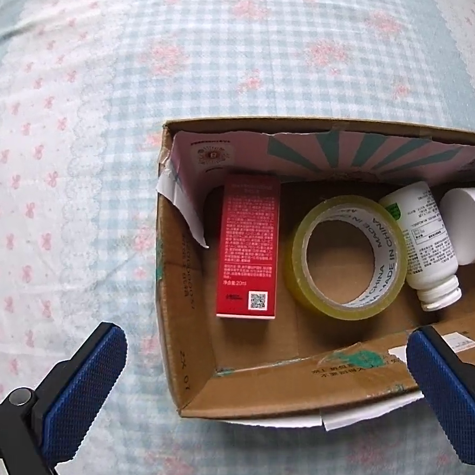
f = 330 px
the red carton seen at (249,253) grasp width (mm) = 42
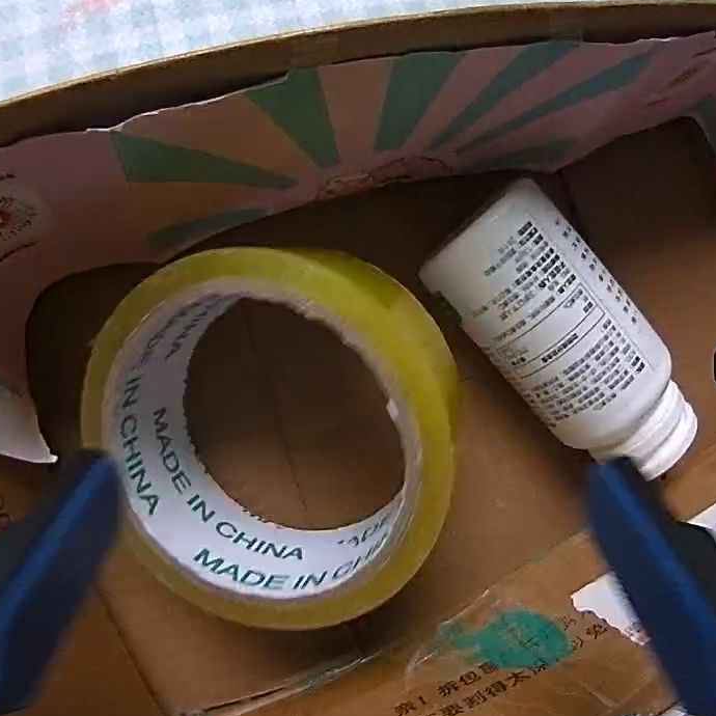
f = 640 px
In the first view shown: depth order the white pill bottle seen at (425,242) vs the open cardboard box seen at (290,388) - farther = white pill bottle
